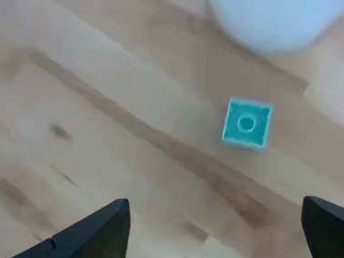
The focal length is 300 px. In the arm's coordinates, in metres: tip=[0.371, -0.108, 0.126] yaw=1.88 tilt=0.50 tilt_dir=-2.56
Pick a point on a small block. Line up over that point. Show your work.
Small block: pixel (248, 123)
Going straight down, the gripper lands at: (232, 207)
Error right in the image: about 0.013 m
Error up in the image: about 0.062 m
Image right, in the arm's axes = (cos(yaw), sin(yaw)) = (cos(1.88), sin(1.88)) = (-0.304, 0.953)
Image up, in the arm's axes = (-sin(yaw), cos(yaw)) = (-0.953, -0.304)
Move = error right * image right + error up * image up = 0.013 * (-0.304, 0.953) + 0.062 * (-0.953, -0.304) = (-0.063, -0.006) m
Target = tip + move = (0.371, -0.108) + (-0.063, -0.006) = (0.308, -0.114) m
Distance to move = sqrt((-0.063)^2 + (-0.006)^2) = 0.063 m
Lined up to begin with (within 0.02 m)? 0.063 >= 0.02, so no
